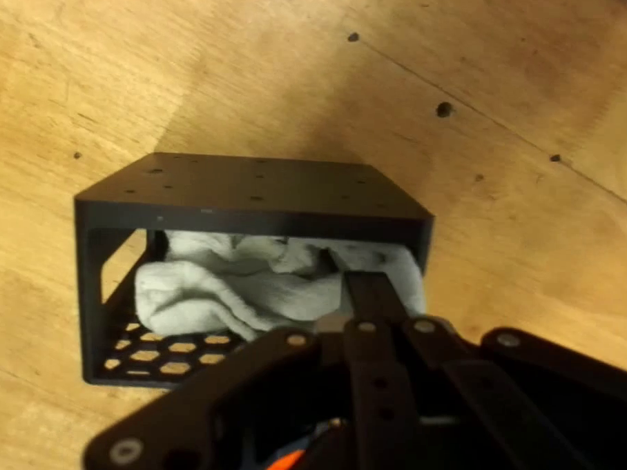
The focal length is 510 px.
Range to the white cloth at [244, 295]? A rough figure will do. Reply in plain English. From the lens, the white cloth at [244, 295] is about 9 inches away.
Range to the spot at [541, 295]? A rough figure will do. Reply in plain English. From the lens, the spot at [541, 295] is about 14 inches away.
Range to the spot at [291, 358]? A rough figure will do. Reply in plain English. From the lens, the spot at [291, 358] is about 4 inches away.
